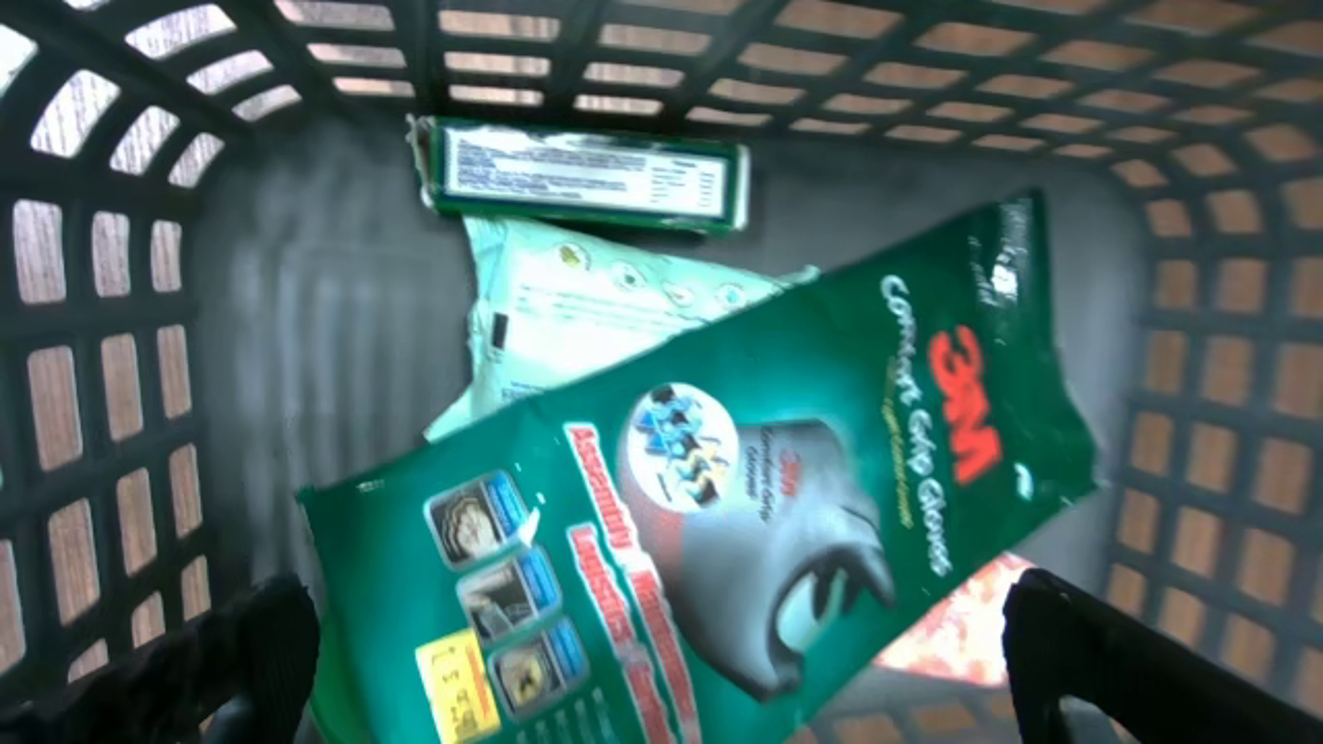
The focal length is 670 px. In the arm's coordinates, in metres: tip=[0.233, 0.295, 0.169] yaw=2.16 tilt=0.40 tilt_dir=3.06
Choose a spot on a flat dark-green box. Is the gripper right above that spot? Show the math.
Flat dark-green box: pixel (579, 170)
Where the gripper would land: (587, 474)
Offset right in the image ≈ 0.006 m
Offset up in the image ≈ 0.077 m
Image right, in the arm's axes = (cos(yaw), sin(yaw)) = (cos(2.16), sin(2.16)) = (-0.556, 0.831)
Image up, in the arm's axes = (-sin(yaw), cos(yaw)) = (-0.831, -0.556)
Move = offset right × image right + offset up × image up = 0.006 × (-0.556, 0.831) + 0.077 × (-0.831, -0.556) = (-0.067, -0.038) m
Target = tip + move = (0.233, 0.295) + (-0.067, -0.038) = (0.166, 0.257) m
Length of the move = √((-0.067)² + (-0.038)²) = 0.077 m
Lined up (within 0.02 m)? 0.077 ≥ 0.02, so no
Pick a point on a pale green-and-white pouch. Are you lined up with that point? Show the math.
Pale green-and-white pouch: pixel (598, 311)
Where the gripper would land: (587, 474)
Offset right in the image ≈ 0.012 m
Offset up in the image ≈ 0.035 m
Image right, in the arm's axes = (cos(yaw), sin(yaw)) = (cos(2.16), sin(2.16)) = (-0.556, 0.831)
Image up, in the arm's axes = (-sin(yaw), cos(yaw)) = (-0.831, -0.556)
Move = offset right × image right + offset up × image up = 0.012 × (-0.556, 0.831) + 0.035 × (-0.831, -0.556) = (-0.036, -0.009) m
Target = tip + move = (0.233, 0.295) + (-0.036, -0.009) = (0.197, 0.286) m
Length of the move = √((-0.036)² + (-0.009)²) = 0.037 m
Lined up (within 0.02 m)? 0.037 ≥ 0.02, so no
